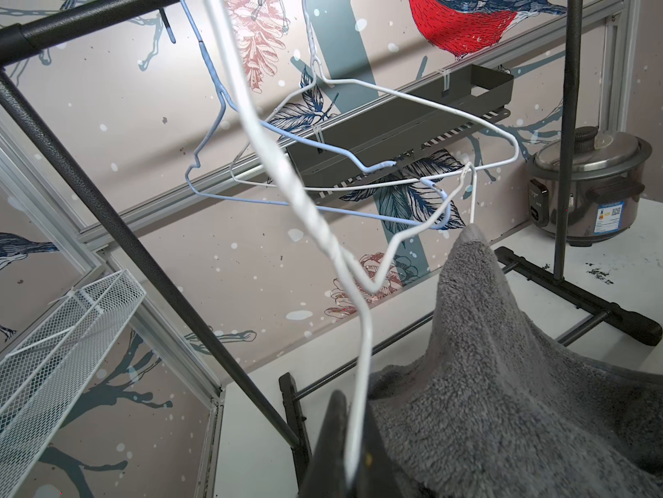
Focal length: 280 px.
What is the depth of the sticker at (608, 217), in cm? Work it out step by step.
Real span ≈ 6.3 cm
Edge pixels: (605, 233), (611, 203)
Span in the image = √((611 − 605)² + (233 − 203)²) = 31 px
Depth = focal length × real span / span in the image = 280 × 6.3 / 31 = 56.9 cm
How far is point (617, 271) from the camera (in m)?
0.559
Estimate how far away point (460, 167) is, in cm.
70.1
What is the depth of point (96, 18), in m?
0.224
